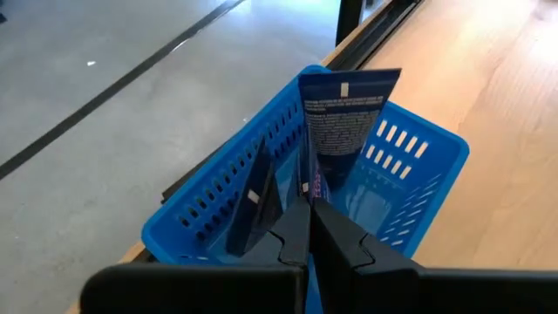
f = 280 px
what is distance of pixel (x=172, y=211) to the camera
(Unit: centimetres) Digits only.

15.0

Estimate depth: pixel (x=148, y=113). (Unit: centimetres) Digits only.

132.5

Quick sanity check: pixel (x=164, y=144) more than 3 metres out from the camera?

no

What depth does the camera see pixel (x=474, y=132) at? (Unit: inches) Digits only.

9.0

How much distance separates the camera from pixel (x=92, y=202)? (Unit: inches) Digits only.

43.5

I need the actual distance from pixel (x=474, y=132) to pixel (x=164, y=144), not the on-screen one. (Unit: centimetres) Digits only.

120.8

